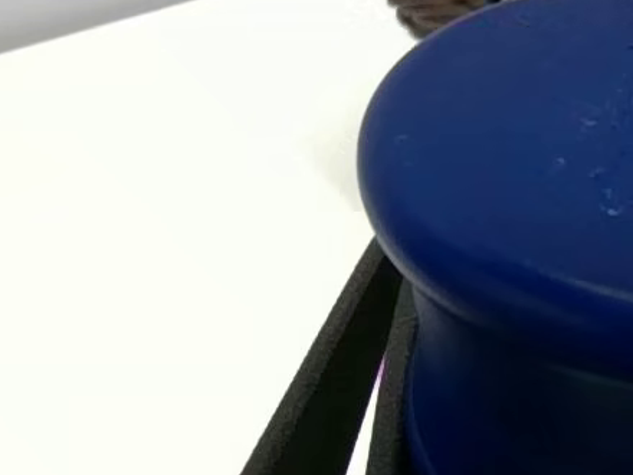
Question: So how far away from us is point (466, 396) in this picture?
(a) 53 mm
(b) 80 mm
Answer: b

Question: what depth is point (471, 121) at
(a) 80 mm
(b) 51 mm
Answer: a

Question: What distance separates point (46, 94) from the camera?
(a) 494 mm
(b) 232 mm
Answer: a

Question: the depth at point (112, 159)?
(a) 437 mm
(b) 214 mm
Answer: a

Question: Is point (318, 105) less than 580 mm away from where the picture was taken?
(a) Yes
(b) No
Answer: a

